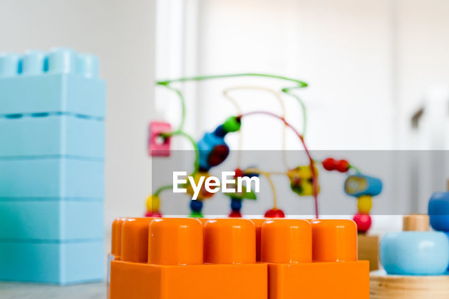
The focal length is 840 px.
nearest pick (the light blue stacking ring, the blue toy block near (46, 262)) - The light blue stacking ring
